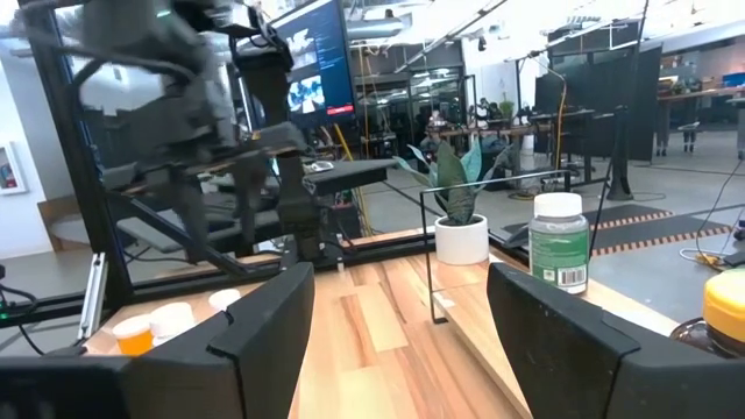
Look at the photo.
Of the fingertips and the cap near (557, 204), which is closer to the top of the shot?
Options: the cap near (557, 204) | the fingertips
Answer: the cap near (557, 204)
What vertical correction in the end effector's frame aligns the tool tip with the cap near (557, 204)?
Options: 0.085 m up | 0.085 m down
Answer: 0.085 m down
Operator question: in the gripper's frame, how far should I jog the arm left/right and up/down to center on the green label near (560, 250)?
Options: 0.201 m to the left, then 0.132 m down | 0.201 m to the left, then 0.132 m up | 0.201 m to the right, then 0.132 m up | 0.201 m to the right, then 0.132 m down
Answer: 0.201 m to the right, then 0.132 m down
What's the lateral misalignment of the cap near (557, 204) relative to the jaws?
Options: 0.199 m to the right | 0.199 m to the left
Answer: 0.199 m to the right
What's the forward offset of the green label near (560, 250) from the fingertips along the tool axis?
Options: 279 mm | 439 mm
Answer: 279 mm
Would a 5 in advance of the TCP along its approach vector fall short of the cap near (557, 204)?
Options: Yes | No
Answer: Yes
